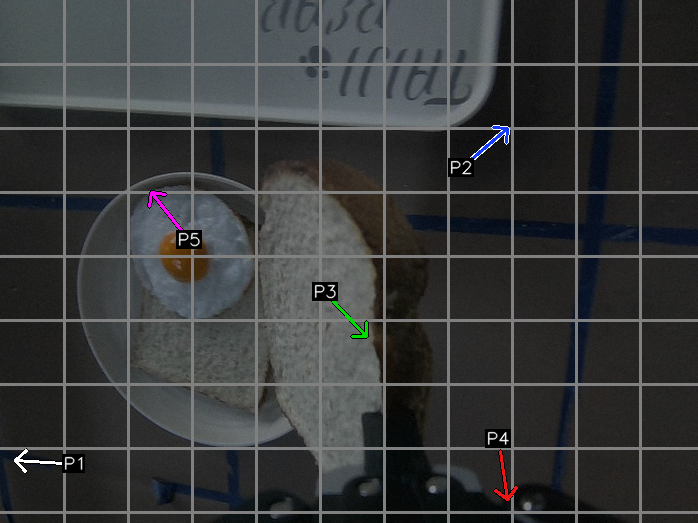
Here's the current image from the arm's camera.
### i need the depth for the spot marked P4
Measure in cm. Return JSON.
{"answer_cm": 10.7}

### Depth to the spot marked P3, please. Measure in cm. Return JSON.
{"answer_cm": 15.4}

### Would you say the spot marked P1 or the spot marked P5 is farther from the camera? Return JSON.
{"answer": "spot marked P1"}

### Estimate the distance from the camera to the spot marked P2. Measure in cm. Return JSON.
{"answer_cm": 30.1}

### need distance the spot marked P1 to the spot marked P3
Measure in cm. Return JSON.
{"answer_cm": 47.2}

